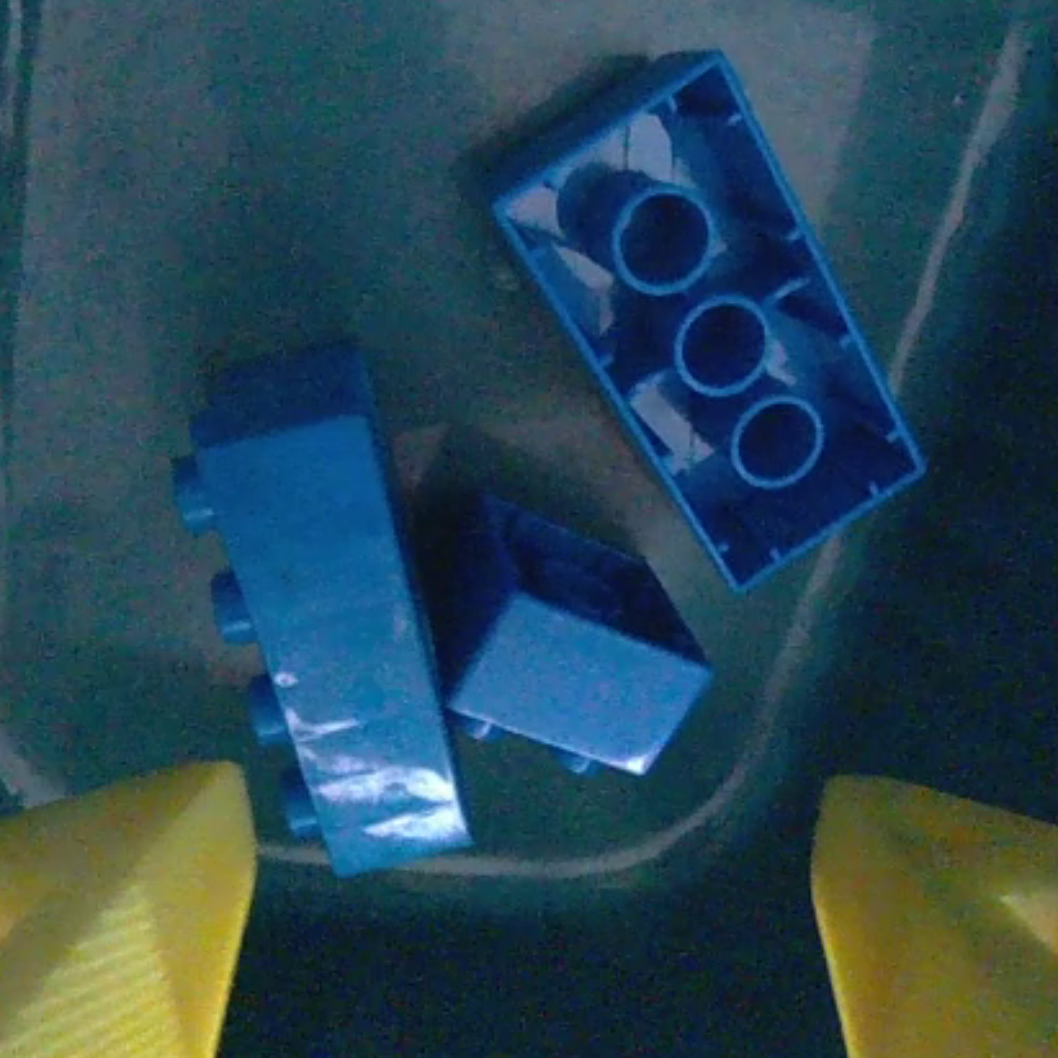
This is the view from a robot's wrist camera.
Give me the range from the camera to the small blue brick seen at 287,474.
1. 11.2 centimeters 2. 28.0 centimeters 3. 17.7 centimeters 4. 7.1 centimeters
1.
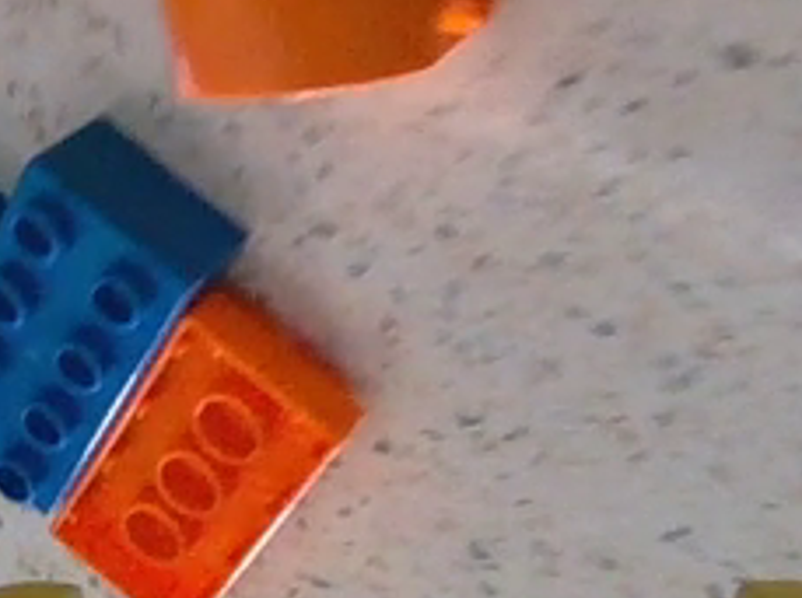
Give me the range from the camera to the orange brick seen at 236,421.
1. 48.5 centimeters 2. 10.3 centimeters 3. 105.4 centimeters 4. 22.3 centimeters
4.
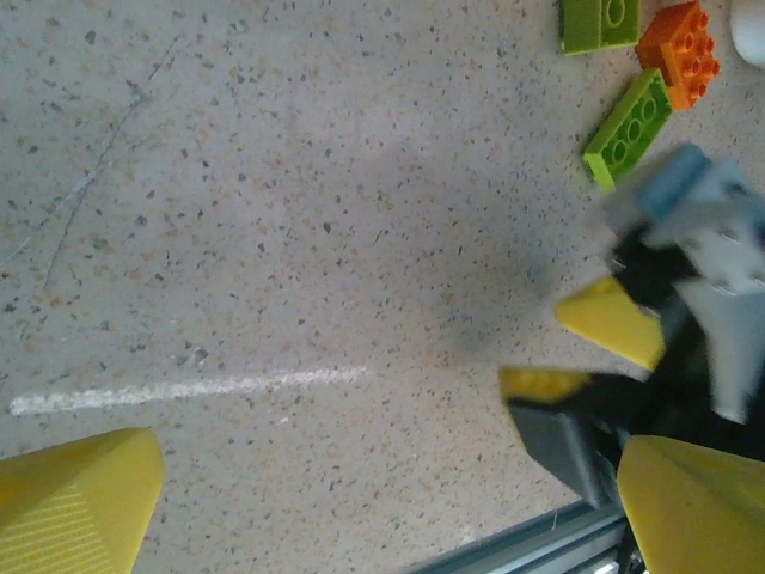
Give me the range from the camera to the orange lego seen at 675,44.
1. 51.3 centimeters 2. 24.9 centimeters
2.
